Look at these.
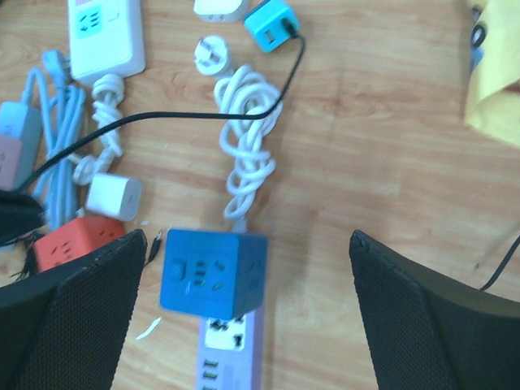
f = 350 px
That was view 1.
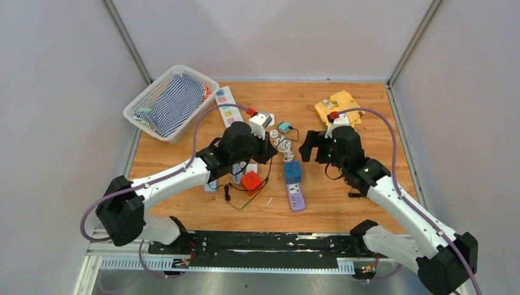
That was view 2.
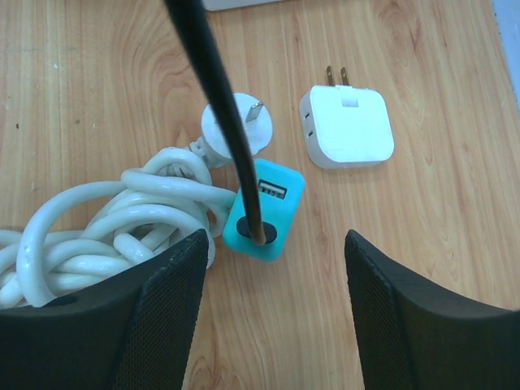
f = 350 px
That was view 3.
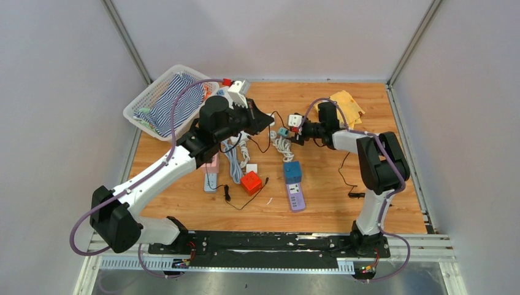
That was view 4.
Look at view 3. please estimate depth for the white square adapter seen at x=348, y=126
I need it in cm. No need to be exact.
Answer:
23
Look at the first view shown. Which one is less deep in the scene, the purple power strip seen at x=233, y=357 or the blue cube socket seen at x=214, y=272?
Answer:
blue cube socket
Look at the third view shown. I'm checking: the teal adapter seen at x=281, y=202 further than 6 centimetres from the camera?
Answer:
yes
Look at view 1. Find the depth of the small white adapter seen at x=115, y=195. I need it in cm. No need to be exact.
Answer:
35
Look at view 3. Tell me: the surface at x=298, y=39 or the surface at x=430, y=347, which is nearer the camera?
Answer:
surface at x=430, y=347
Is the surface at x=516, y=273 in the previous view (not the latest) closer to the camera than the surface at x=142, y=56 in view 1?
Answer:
yes
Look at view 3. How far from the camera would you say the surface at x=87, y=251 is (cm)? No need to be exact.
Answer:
14
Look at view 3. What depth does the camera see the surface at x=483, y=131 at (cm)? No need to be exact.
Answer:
31
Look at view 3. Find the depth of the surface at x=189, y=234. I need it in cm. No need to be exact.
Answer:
14
